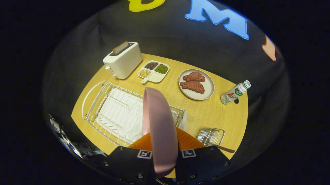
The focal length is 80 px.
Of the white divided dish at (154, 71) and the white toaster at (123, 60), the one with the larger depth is the white divided dish.
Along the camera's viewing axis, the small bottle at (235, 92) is 0.281 m out.
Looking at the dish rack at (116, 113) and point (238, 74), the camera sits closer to the dish rack at (116, 113).
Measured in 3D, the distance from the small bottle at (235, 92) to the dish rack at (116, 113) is 0.543 m.
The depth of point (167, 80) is 0.432 m.
